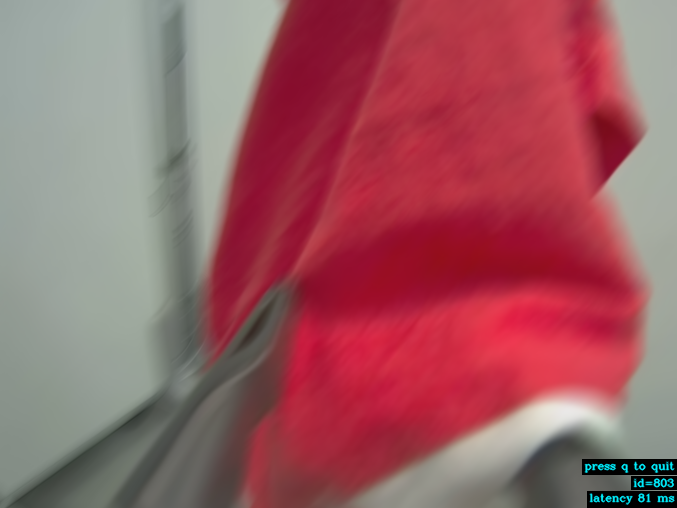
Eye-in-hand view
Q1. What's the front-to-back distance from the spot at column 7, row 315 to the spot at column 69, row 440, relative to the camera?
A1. 0.12 meters

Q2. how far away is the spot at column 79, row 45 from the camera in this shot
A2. 0.52 meters

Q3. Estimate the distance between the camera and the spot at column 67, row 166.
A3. 0.55 meters

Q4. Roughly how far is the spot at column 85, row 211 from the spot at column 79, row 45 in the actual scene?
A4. 0.21 meters

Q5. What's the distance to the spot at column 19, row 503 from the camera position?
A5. 0.65 meters

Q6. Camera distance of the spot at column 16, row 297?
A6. 0.53 meters

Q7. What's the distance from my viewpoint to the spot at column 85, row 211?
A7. 0.59 meters

